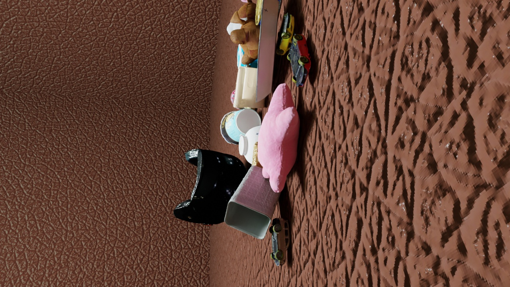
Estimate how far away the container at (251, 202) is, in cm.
75.9
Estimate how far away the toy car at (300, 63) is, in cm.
64.3
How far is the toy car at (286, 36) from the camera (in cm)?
73.7
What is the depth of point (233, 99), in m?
1.20
